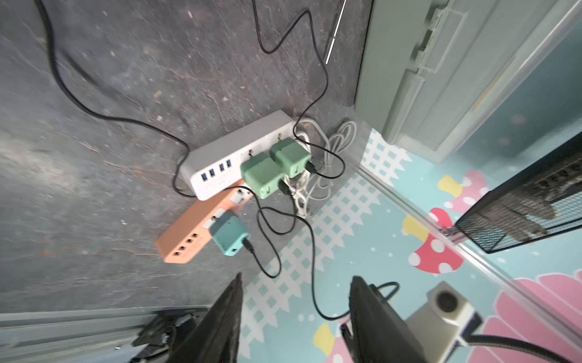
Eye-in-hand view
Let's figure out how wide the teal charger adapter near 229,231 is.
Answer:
5.1 centimeters
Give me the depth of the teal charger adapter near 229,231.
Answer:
28.2 centimeters
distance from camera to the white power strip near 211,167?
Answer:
22.7 centimeters
